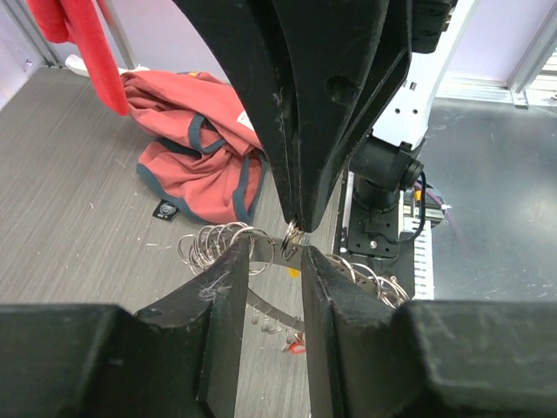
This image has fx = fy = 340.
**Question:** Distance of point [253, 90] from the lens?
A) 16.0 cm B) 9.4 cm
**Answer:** B

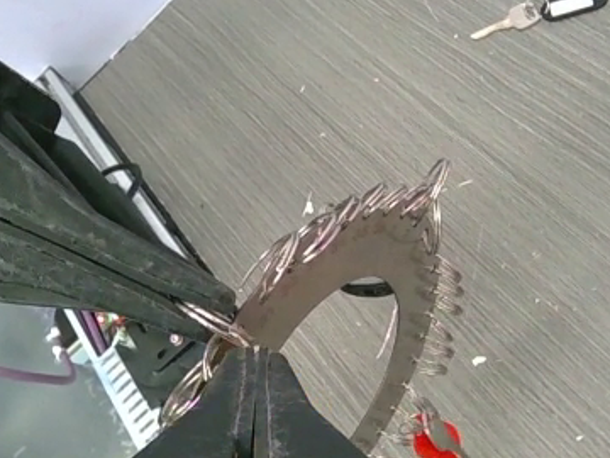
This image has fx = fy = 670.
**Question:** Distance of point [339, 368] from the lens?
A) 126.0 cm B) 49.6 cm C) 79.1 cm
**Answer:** B

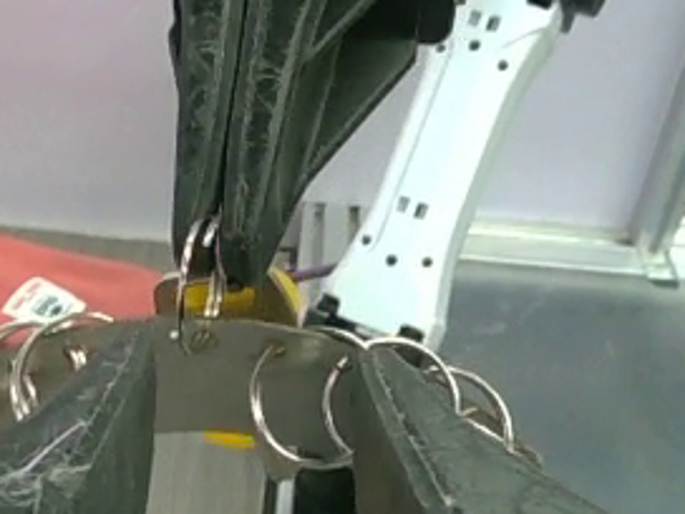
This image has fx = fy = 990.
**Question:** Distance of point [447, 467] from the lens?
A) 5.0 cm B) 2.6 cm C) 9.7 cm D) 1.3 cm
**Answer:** C

